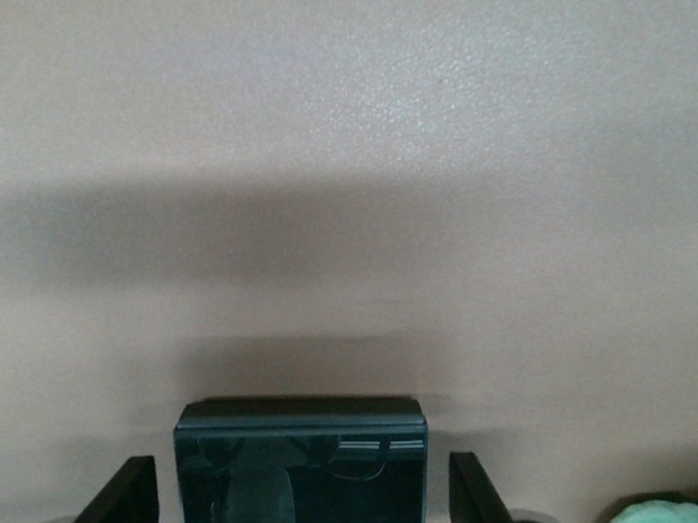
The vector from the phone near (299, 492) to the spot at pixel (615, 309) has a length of 10.7 cm.
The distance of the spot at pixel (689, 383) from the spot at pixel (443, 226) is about 9.3 cm.
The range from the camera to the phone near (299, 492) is 13.9 cm.
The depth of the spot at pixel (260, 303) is 14.6 cm.
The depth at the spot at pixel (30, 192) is 13.8 cm.
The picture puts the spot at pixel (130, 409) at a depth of 15.1 cm.
